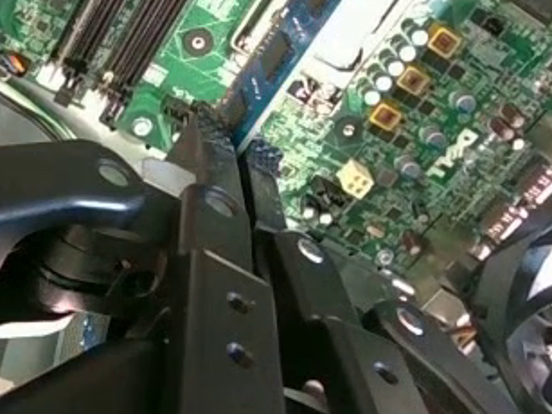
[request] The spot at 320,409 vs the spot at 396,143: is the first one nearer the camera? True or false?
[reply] True.
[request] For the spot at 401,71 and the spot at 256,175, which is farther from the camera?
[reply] I think the spot at 401,71.
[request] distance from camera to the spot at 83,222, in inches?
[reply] Looks like 4.1 inches.
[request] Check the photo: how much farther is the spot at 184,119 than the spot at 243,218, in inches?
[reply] Looks like 6.7 inches.
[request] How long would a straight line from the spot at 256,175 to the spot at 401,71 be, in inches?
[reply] About 6.4 inches apart.
